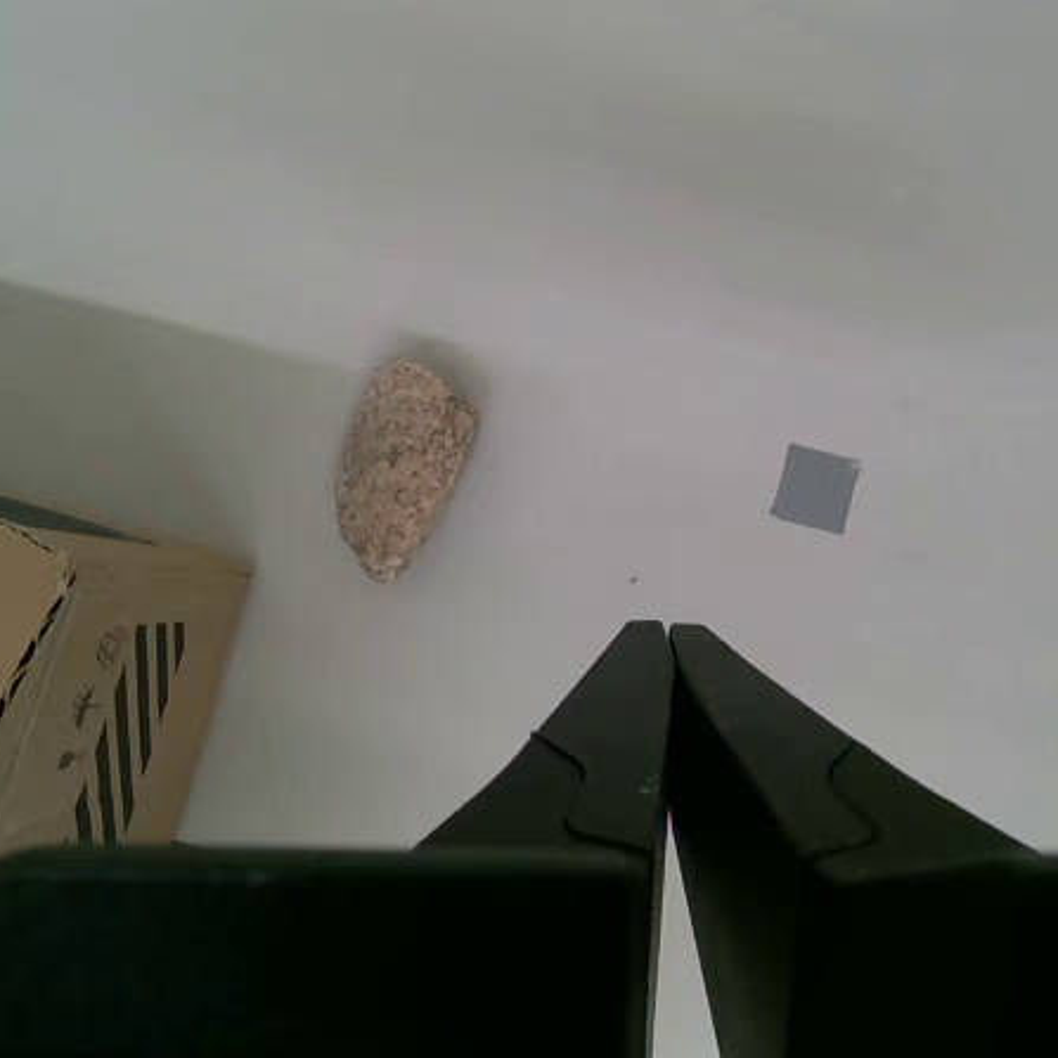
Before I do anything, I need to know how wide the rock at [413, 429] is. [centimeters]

About 4.0 cm, judging by the image.

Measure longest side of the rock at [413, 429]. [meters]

Best guess, 0.065 m.

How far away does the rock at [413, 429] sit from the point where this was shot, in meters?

0.297 m or so.

